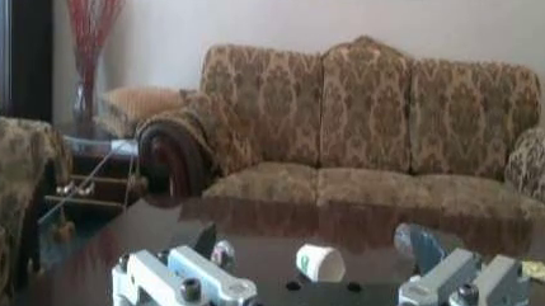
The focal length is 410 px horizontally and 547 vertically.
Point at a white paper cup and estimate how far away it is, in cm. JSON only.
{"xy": [320, 264], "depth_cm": 92.1}
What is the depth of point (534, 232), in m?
1.37
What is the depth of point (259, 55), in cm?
260.0
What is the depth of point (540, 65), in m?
2.74
